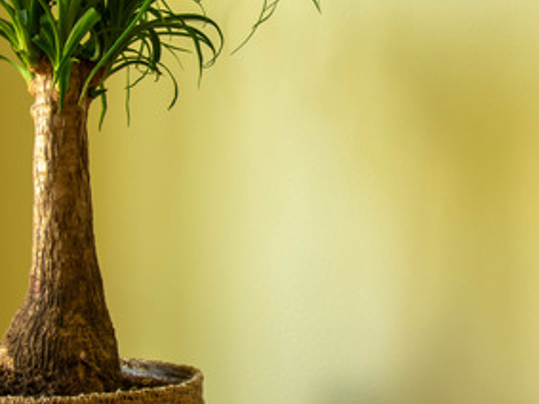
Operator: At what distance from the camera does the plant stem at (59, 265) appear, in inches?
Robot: roughly 44.8in
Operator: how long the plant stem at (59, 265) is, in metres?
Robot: roughly 0.255m
